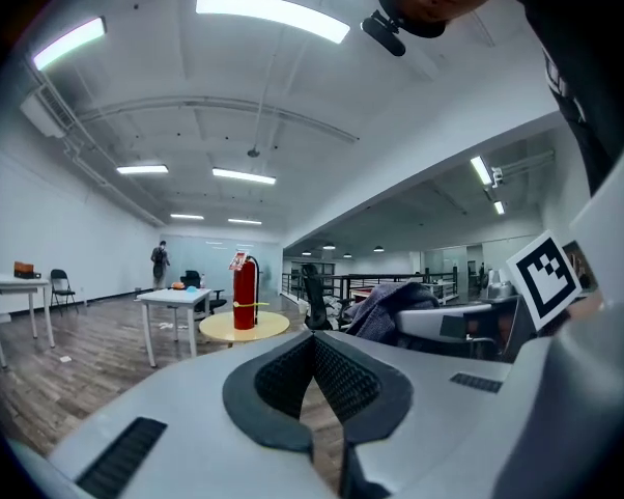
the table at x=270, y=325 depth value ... 0.98 meters.
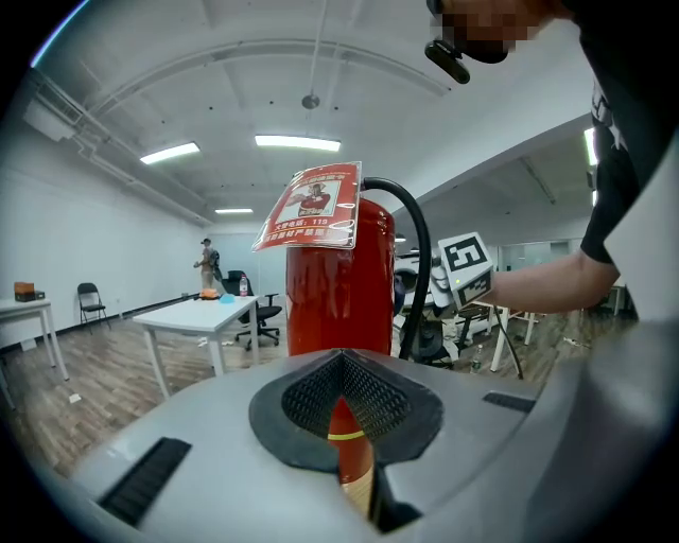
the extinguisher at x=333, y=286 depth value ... 0.14 meters.
